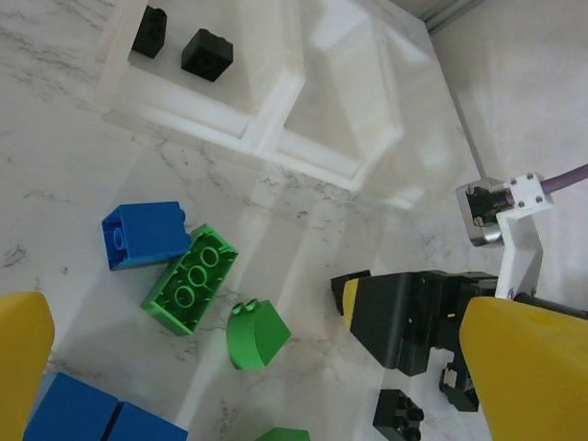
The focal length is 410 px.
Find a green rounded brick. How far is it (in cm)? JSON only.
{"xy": [257, 334], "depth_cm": 25.3}
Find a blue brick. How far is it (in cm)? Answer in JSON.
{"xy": [145, 233], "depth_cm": 23.2}
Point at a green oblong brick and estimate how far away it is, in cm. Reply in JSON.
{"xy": [190, 280], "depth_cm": 25.0}
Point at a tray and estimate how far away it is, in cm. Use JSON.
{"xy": [275, 96], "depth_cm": 29.6}
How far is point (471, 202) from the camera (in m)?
0.26
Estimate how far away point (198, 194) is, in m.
0.30
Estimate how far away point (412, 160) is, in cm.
46.2
